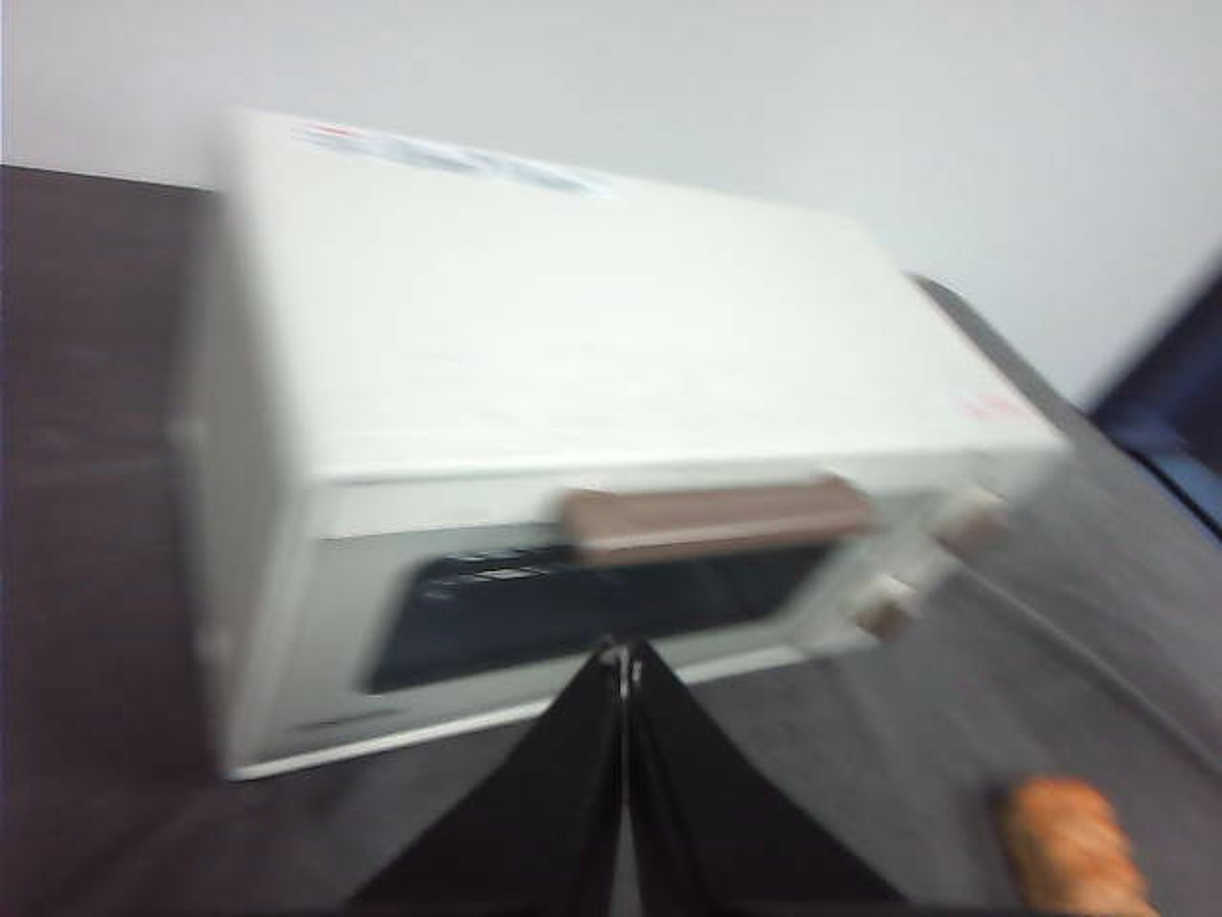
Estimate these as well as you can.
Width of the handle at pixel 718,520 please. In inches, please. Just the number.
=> 0.9
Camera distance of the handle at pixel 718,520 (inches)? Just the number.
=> 11.8
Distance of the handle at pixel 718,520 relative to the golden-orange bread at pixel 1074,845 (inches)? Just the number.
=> 13.0
